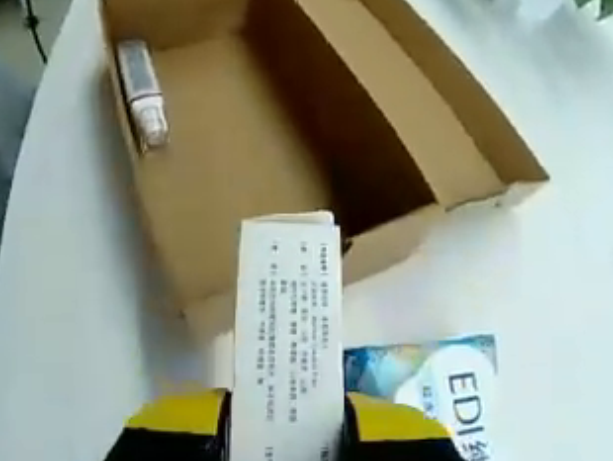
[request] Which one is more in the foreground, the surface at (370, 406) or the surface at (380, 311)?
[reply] the surface at (370, 406)
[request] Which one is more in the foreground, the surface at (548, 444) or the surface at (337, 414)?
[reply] the surface at (337, 414)
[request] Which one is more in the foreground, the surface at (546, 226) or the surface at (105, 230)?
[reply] the surface at (105, 230)
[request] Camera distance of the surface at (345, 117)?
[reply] 30.0 cm
